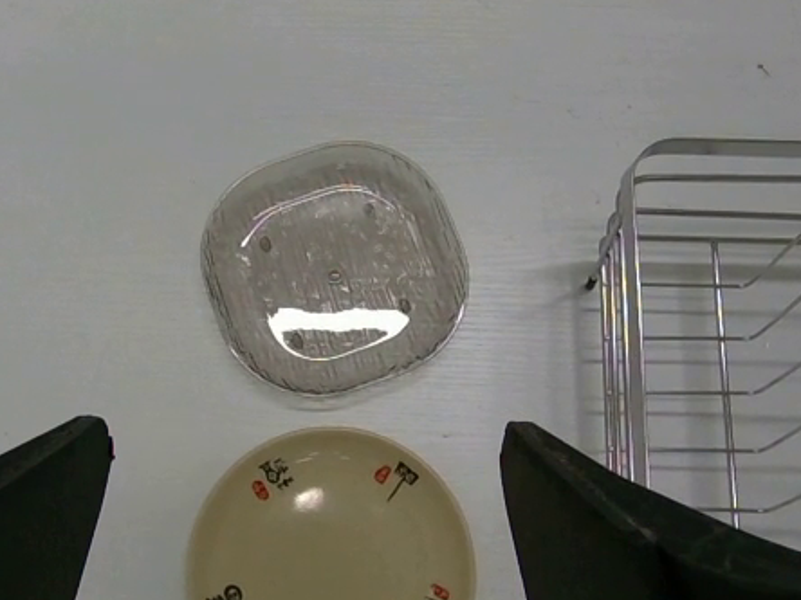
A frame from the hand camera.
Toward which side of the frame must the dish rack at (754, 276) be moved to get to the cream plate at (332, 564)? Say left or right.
left
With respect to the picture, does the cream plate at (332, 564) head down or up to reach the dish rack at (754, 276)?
up
